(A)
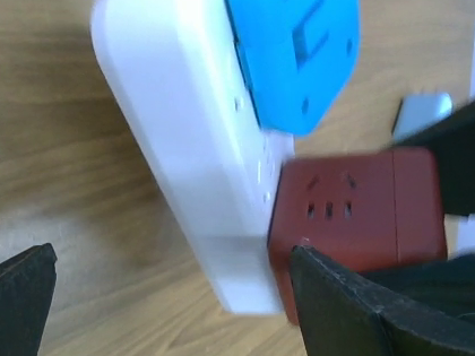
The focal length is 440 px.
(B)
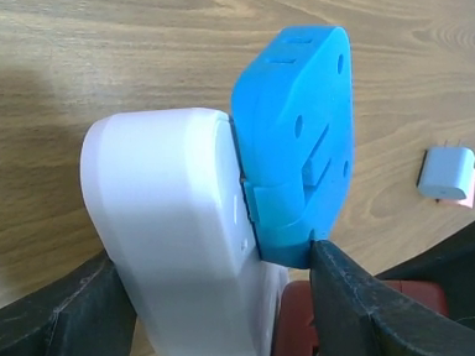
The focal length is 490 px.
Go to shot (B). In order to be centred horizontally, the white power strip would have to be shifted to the right.
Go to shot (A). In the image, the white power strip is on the left.
